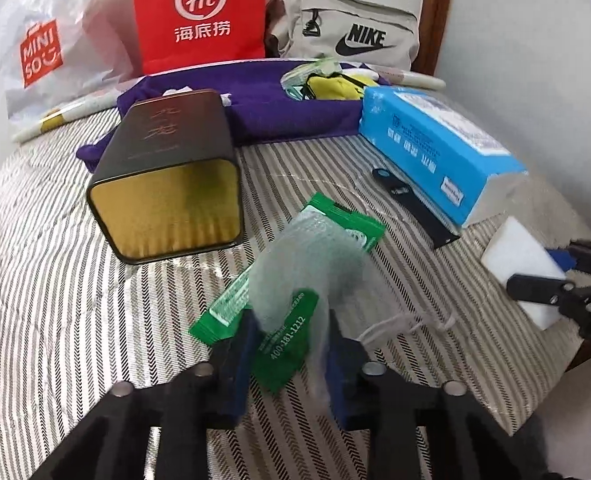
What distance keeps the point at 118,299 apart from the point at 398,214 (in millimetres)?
196

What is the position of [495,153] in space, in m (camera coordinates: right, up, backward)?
(0.160, 0.070, -0.168)

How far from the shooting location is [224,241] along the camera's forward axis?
157 millimetres

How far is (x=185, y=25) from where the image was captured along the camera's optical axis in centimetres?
32.5

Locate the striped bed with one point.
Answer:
(47, 295)

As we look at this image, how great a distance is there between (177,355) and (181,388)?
5.8cm

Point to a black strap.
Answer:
[416,206]

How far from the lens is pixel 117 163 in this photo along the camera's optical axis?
11.0cm

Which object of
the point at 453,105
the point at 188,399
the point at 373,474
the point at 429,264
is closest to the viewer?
the point at 373,474

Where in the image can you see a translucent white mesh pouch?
(314,259)

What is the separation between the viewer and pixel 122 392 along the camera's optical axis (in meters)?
0.058

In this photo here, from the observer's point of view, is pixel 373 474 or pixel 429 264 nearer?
pixel 373 474

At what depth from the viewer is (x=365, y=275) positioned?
0.506 feet

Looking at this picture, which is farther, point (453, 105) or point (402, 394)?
point (453, 105)

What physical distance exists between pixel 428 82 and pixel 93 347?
692mm

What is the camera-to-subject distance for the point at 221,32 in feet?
1.178

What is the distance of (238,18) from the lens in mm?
350

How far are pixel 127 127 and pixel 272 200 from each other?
0.114 m

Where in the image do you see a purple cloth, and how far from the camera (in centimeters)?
(292, 113), 23.4 centimeters

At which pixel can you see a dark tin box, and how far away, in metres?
(167, 180), 0.115 metres

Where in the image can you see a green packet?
(287, 344)

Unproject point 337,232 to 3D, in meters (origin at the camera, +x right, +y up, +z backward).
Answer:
(0.023, 0.004, -0.149)

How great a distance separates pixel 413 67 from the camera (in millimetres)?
639
